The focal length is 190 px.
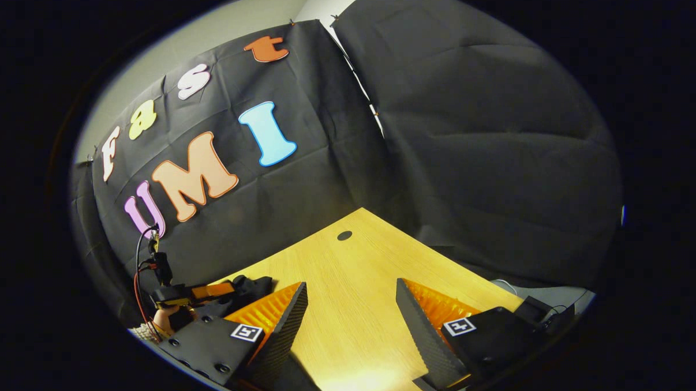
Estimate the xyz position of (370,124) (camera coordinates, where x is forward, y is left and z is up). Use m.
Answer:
(0.839, -0.105, 0.384)

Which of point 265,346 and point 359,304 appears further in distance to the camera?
point 359,304

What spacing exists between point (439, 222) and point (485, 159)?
18.05 inches

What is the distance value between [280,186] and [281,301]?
674 mm

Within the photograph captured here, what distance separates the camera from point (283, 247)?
752mm

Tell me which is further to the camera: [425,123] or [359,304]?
[425,123]

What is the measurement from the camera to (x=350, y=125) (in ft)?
2.620

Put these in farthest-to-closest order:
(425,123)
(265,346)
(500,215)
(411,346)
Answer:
1. (425,123)
2. (500,215)
3. (411,346)
4. (265,346)

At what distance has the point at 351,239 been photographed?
0.588 meters

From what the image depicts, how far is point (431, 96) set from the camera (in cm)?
57.4

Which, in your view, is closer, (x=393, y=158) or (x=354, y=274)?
(x=354, y=274)

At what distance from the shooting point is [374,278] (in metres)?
0.374

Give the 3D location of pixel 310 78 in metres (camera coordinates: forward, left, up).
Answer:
(0.686, 0.159, 0.602)

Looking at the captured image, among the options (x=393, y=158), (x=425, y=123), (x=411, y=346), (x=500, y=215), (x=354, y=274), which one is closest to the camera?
(x=411, y=346)

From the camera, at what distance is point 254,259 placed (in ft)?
2.335

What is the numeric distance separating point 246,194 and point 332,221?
15.18 inches

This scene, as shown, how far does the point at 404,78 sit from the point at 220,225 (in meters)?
1.014

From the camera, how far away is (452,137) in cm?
60.5

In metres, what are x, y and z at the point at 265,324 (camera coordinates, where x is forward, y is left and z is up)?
(0.072, 0.045, -0.077)

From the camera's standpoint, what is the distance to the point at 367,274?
39.5 centimetres

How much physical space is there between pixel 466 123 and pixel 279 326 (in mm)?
730

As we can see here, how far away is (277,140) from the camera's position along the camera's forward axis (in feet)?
2.298

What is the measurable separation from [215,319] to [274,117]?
2.620 ft
